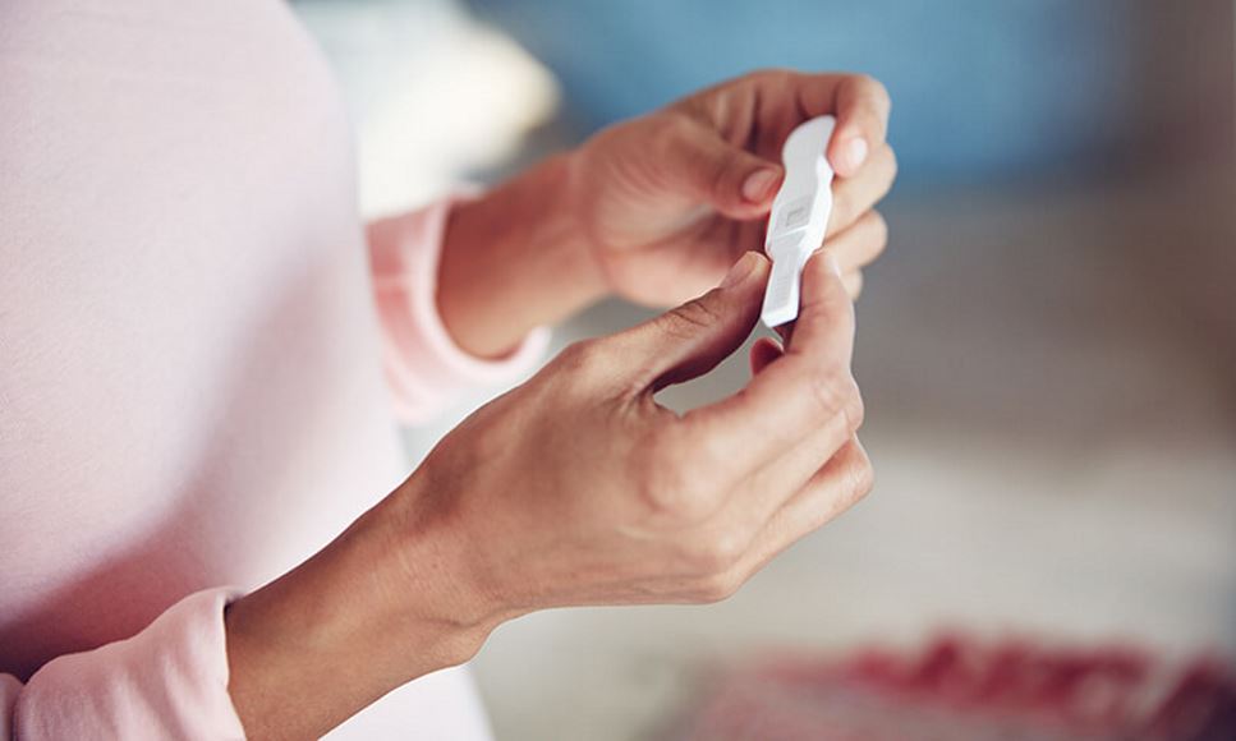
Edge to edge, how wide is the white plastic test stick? ~1.9 cm
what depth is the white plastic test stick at ~49.9 cm
